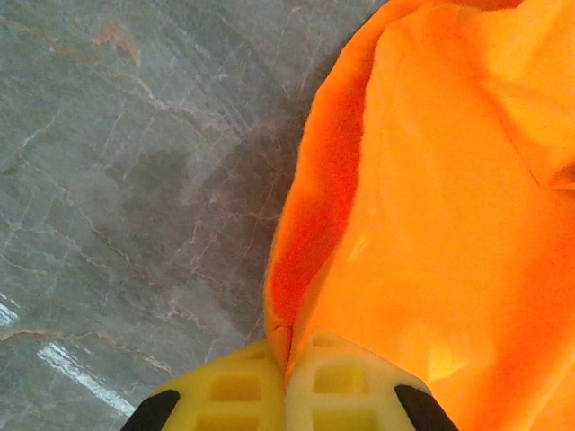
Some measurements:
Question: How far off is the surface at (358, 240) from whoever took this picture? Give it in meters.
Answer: 0.179

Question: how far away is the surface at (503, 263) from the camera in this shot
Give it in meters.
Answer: 0.224

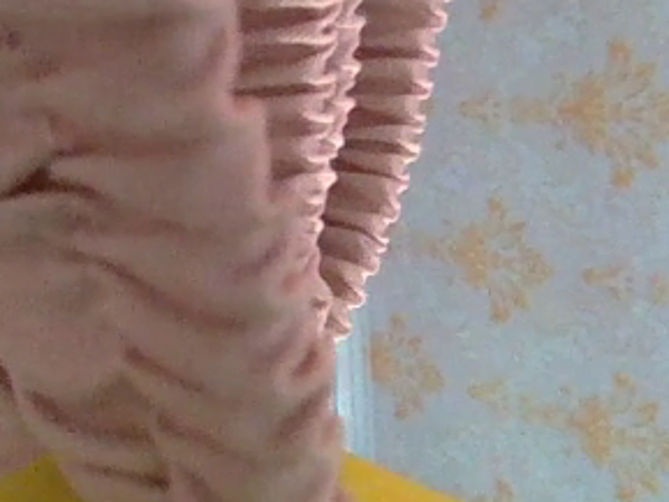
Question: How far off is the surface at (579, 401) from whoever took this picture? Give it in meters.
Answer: 0.422

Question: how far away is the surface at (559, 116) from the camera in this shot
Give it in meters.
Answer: 0.395

